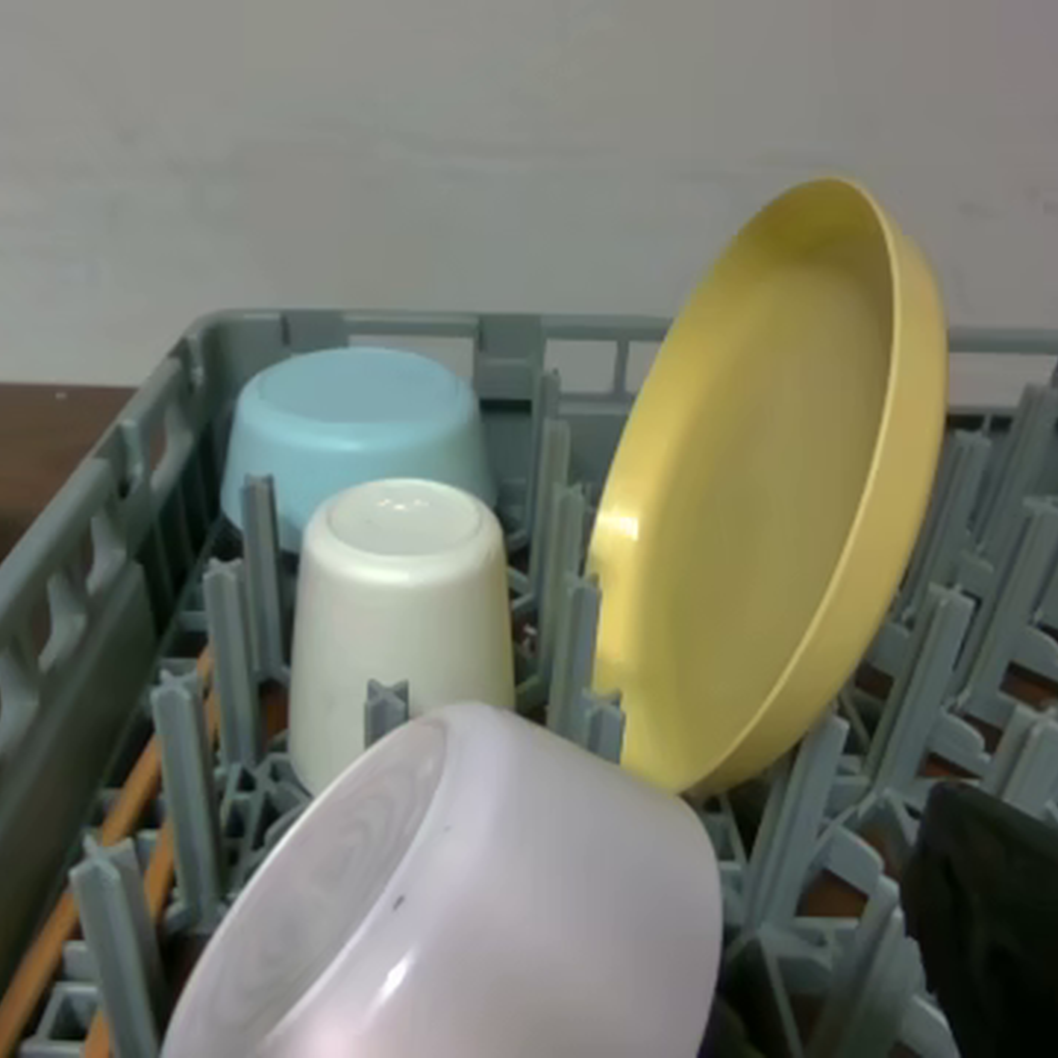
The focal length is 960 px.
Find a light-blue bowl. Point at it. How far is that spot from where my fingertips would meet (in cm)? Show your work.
Where the fingertips would meet: at (421, 874), depth ≈ 9.5 cm
Light-blue bowl: at (357, 415), depth ≈ 36.5 cm
Forward = object depth − fingertip depth = 36.5 − 9.5 = 27.0 cm
Right of the fingertips ≈ -2.5 cm
Down from the fingertips ≈ -7.6 cm
Straight-line distance = √(forward² + right² + down²) = √(27.0² + (-2.5)² + (-7.6)²) = 28.2 cm
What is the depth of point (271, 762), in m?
0.315
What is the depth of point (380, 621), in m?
0.259
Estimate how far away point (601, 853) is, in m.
0.158
